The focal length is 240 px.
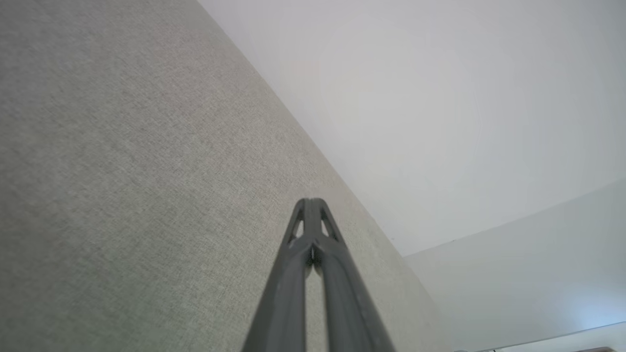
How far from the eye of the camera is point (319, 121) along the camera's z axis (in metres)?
0.598

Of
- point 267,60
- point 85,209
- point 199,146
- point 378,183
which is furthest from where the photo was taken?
point 378,183

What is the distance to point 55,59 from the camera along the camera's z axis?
148mm

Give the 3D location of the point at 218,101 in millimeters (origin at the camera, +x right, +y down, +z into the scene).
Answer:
(-99, -70, 259)

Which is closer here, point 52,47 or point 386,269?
point 52,47

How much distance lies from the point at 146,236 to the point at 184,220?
0.083 ft

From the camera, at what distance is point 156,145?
175 mm

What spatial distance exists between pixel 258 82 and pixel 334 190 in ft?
0.689

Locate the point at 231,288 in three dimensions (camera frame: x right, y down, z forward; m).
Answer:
(-0.056, 0.087, 0.170)

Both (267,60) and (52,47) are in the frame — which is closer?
(52,47)

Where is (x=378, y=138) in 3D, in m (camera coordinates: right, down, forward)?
(0.171, -0.072, 0.608)

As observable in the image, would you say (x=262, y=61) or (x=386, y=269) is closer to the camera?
(x=386, y=269)

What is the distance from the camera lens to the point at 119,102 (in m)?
0.169

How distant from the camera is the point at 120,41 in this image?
0.199 metres

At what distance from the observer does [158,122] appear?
0.185 metres

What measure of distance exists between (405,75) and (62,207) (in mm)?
555

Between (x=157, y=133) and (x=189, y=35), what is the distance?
7.04 inches

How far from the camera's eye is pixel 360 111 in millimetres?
572

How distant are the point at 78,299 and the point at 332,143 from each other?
1.844 ft

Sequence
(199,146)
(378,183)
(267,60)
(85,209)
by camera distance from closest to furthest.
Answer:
1. (85,209)
2. (199,146)
3. (267,60)
4. (378,183)

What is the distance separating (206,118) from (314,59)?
1.175 feet

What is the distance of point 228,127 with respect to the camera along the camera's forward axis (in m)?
0.249

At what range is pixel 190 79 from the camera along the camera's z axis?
9.53 inches
